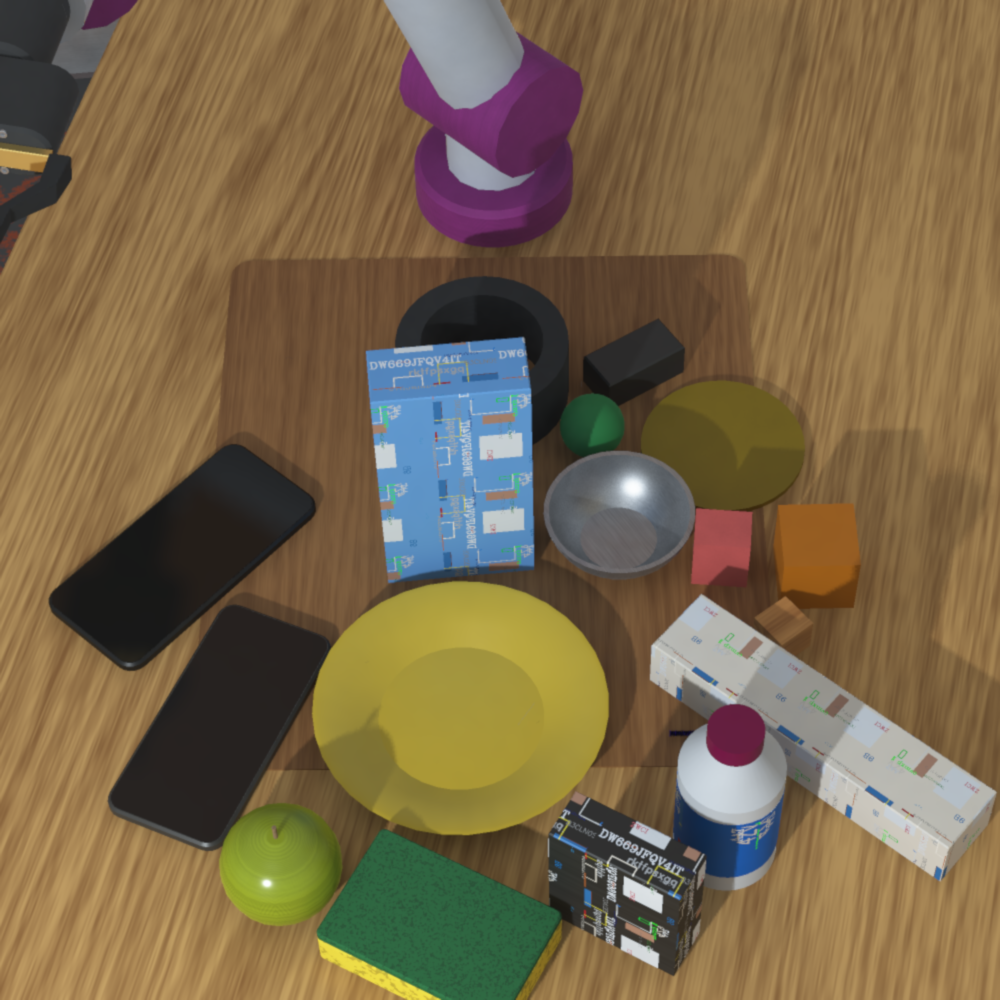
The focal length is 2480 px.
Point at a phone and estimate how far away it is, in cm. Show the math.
Location: (181, 556)
Edges: (86, 639), (277, 471)
Span in the image = √((277 - 86)² + (639 - 471)²) = 254 px
Real span ≈ 16.0 cm
Distance = focal length × real span / span in the image = 2480 × 16.0 / 254 = 156.2 cm
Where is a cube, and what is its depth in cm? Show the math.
Location: (785, 626)
Edges: (766, 609), (806, 647)
Span in the image = √((806 - 766)² + (647 - 609)²) = 55 px
Real span ≈ 3.3 cm
Distance = focal length × real span / span in the image = 2480 × 3.3 / 55 = 148.8 cm
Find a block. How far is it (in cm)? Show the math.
Location: (634, 363)
Edges: (589, 387), (678, 340)
Span in the image = √((678 - 589)² + (387 - 340)²) = 101 px
Real span ≈ 6.3 cm
Distance = focal length × real span / span in the image = 2480 × 6.3 / 101 = 154.7 cm
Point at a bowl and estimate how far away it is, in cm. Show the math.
Location: (619, 514)
Edges: (544, 515), (694, 515)
Span in the image = 694 - 544 = 150 px
Real span ≈ 8.9 cm
Distance = focal length × real span / span in the image = 2480 × 8.9 / 150 = 147.1 cm
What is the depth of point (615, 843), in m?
1.274
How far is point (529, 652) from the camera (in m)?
1.440
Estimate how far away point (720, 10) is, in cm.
177.0
